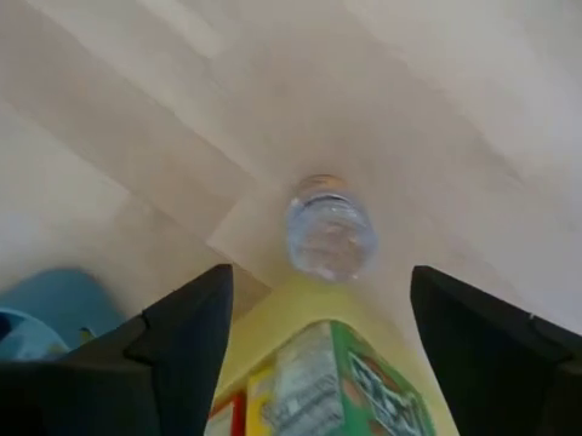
Compute the norm of the vector from the surface at <192, 310> to the surface at <377, 208>. Report lengths in cm. Roughly is fine. Return JSON.
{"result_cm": 16}
Under 30 centimeters from the camera, the surface at <411, 245>? Return JSON.
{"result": true}
What's the distance from my viewpoint to the surface at <192, 310>? Report lengths in cm. Roughly is fine. Return JSON.
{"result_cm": 8}
How far does the surface at <377, 208> lie from the point of view of this shot? Report lengths in cm. Roughly is fine. Return JSON.
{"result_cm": 22}
What's the camera depth reading for the surface at <520, 372>? Report lengths in cm. Roughly is fine. Return JSON.
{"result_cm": 6}
Depth of the surface at <497, 382> from the viewer? Report lengths in cm. Roughly is fine. Return JSON.
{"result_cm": 7}
Which is closer: the surface at <557, 305>, the surface at <63, 292>? Return JSON.
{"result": "surface at <63, 292>"}
